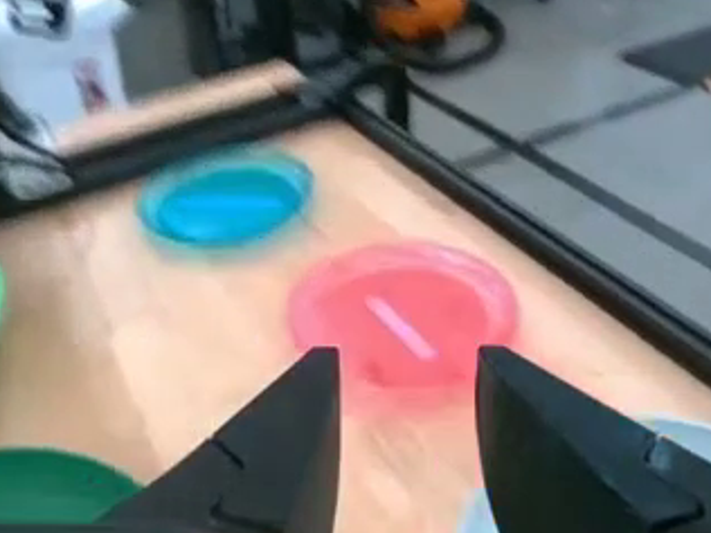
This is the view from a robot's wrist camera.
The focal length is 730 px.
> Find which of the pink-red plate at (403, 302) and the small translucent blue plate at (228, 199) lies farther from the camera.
Between the pink-red plate at (403, 302) and the small translucent blue plate at (228, 199), the object deeper in the scene is the small translucent blue plate.
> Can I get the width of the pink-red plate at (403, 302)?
The pink-red plate at (403, 302) is approximately 5.9 inches in width.
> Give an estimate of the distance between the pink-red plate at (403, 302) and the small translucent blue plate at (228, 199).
Measured in 3D, the distance from the pink-red plate at (403, 302) to the small translucent blue plate at (228, 199) is 8.1 inches.
